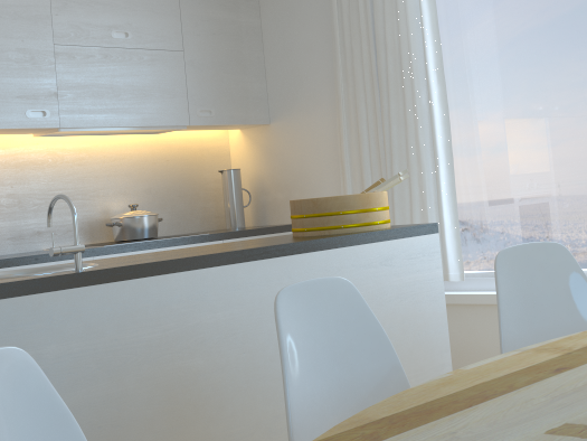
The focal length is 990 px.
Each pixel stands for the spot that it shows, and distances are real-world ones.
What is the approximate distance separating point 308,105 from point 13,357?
13.6ft

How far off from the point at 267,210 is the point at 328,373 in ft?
12.2

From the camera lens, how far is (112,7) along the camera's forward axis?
5.18 m

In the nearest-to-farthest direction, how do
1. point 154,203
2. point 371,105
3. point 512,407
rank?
point 512,407 → point 371,105 → point 154,203

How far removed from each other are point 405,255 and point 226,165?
8.92ft

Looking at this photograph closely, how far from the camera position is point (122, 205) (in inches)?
222

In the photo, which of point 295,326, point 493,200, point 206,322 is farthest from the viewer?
point 493,200

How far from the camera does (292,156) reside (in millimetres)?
5789

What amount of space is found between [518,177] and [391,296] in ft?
4.97

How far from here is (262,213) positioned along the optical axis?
19.7 feet

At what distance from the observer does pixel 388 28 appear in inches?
199

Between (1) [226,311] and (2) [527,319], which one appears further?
(1) [226,311]

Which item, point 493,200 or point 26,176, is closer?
point 493,200

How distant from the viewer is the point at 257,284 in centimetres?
312

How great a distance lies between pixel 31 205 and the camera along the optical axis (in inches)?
207

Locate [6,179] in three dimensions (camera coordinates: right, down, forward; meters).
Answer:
(-1.47, -0.21, 5.16)

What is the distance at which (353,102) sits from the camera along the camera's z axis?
17.5 ft

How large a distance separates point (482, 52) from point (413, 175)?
712 millimetres

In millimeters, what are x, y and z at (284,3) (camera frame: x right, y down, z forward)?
(-54, -1267, 5732)

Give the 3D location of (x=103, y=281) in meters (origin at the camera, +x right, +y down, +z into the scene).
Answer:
(-0.51, 0.16, 2.74)

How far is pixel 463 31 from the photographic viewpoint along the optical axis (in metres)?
4.94

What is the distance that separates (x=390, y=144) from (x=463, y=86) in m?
0.48
